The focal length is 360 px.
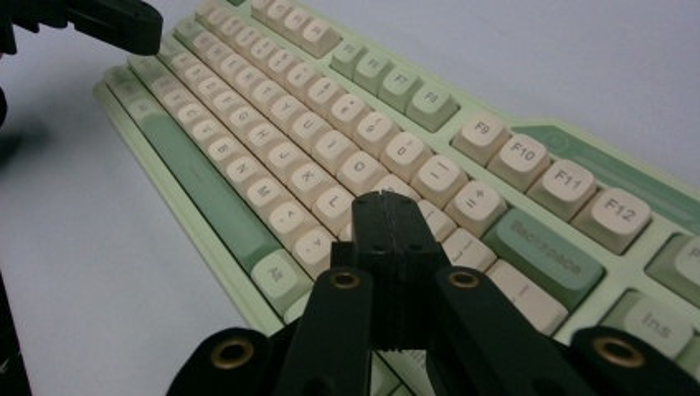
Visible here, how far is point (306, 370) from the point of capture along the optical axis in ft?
0.15

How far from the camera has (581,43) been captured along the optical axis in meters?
0.22

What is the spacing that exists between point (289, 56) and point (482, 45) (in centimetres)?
12.5

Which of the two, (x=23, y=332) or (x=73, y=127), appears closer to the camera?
(x=23, y=332)

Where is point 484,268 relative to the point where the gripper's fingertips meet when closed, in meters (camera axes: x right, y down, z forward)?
(0.040, 0.019, 0.016)

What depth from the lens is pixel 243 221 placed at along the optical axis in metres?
0.16

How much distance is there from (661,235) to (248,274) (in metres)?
0.15

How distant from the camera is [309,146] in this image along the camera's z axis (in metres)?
0.17

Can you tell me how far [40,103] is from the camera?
281 millimetres

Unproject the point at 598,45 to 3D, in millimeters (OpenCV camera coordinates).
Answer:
(150, -92, 214)

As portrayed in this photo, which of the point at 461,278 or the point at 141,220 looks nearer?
the point at 461,278

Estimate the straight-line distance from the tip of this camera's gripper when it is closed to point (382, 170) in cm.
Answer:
4.7

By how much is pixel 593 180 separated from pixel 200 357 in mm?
135

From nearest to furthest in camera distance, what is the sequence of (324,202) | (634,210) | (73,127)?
(634,210)
(324,202)
(73,127)

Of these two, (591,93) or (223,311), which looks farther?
(591,93)

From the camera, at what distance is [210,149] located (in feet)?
0.59

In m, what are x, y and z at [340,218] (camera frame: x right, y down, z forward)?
(-0.003, 0.009, 0.148)

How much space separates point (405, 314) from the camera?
7.5 centimetres

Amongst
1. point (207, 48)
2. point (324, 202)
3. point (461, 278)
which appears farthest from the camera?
point (207, 48)

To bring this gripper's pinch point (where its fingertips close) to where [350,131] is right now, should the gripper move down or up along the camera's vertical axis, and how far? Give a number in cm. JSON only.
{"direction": "up", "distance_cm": 3.8}

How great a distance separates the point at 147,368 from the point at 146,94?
0.16 m

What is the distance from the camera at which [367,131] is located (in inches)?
6.48

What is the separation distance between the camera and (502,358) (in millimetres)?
48

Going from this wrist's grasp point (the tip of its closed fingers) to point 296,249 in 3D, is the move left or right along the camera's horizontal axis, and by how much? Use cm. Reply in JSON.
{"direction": "left", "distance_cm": 3.0}

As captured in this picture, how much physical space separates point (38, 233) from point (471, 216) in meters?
0.24

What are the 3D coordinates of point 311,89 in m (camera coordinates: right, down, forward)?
(-0.020, -0.056, 0.185)

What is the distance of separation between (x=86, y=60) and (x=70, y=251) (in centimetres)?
19.3
